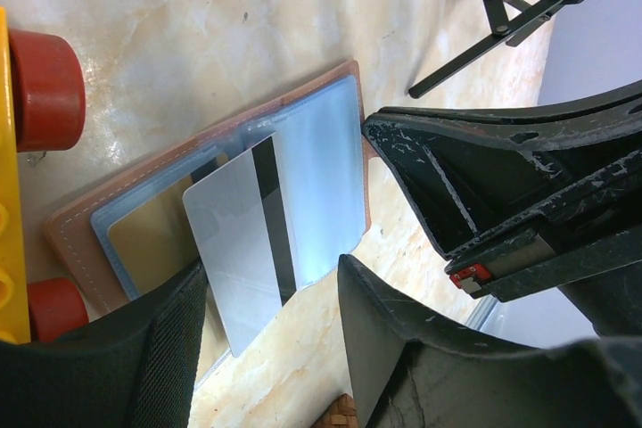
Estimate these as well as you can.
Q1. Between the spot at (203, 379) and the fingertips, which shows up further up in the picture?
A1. the fingertips

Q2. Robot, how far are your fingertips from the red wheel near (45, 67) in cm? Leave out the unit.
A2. 9.8

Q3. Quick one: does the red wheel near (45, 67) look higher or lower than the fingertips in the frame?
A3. higher

